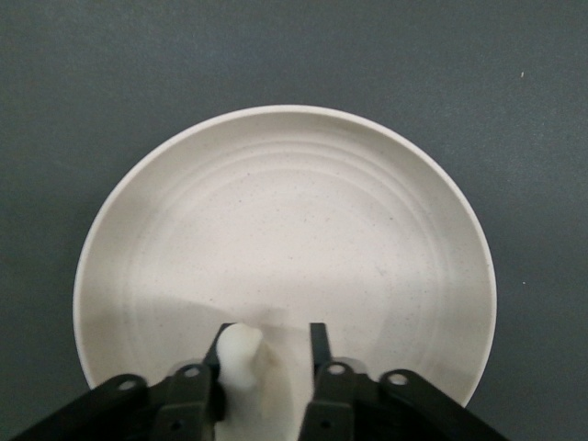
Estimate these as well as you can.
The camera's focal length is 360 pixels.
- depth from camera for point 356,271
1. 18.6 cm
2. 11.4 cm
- 1. 18.6 cm
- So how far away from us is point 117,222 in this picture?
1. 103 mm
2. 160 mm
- 2. 160 mm
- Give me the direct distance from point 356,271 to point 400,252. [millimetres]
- 24 mm
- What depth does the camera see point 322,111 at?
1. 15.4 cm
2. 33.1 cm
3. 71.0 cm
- 1. 15.4 cm
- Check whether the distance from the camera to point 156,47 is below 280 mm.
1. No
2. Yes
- 2. Yes
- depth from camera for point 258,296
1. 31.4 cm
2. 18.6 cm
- 2. 18.6 cm
